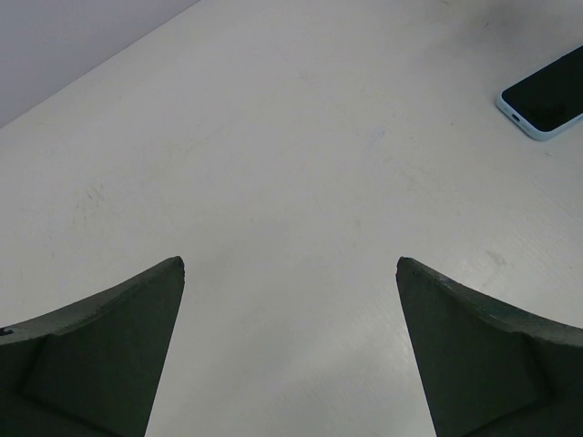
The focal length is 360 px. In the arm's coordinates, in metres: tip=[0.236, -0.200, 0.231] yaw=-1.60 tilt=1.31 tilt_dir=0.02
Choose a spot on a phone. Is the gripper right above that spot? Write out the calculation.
Phone: pixel (543, 104)
Spot straight below the gripper: (338, 331)
Error right in the picture ≈ 0.233 m
Error up in the picture ≈ 0.225 m
Picture right, in the arm's axes = (cos(yaw), sin(yaw)) = (cos(-1.60), sin(-1.60)) = (-0.029, -1.000)
Picture up, in the arm's axes = (-sin(yaw), cos(yaw)) = (1.000, -0.029)
Move = error right · picture right + error up · picture up = 0.233 · (-0.029, -1.000) + 0.225 · (1.000, -0.029) = (0.218, -0.240) m
Target = tip + move = (0.236, -0.200) + (0.218, -0.240) = (0.454, -0.440) m
Length of the move = √(0.218² + (-0.240)²) = 0.324 m
Lined up (within 0.02 m)? 0.324 ≥ 0.02, so no
